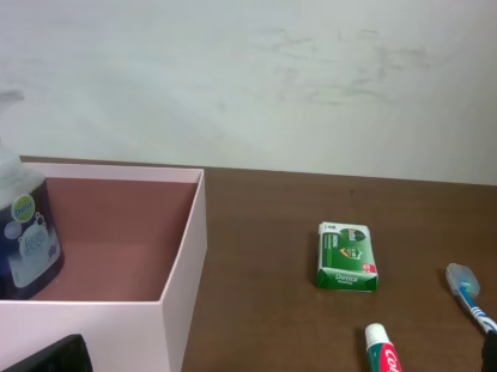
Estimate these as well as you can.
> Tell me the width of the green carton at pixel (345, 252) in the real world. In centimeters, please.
5.3
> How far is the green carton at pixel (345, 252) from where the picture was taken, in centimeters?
38.6
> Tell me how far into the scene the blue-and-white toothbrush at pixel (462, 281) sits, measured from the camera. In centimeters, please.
38.1
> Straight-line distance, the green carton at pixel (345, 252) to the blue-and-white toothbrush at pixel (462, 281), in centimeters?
11.8
